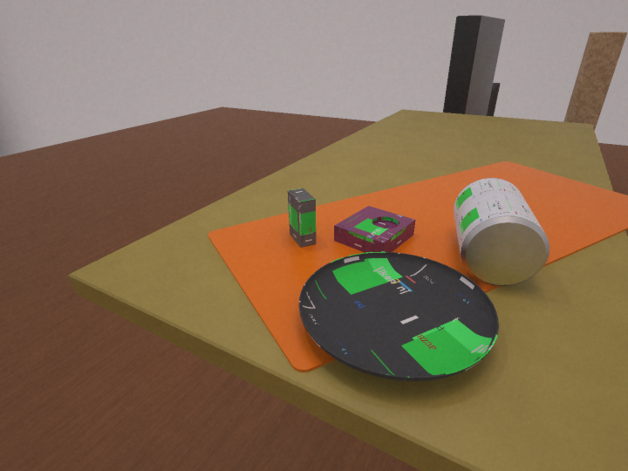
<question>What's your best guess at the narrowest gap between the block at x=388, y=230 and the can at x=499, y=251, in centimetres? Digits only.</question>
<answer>4.3</answer>
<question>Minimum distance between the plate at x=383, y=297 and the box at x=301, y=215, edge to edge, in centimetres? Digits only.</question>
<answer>6.3</answer>
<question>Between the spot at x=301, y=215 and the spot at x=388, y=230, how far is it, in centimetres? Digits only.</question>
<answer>10.0</answer>
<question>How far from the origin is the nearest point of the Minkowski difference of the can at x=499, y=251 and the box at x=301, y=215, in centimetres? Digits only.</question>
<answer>15.2</answer>
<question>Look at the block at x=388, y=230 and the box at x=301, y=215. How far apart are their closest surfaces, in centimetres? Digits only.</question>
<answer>2.3</answer>
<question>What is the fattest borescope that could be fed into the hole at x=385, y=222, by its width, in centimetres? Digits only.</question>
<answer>3.2</answer>
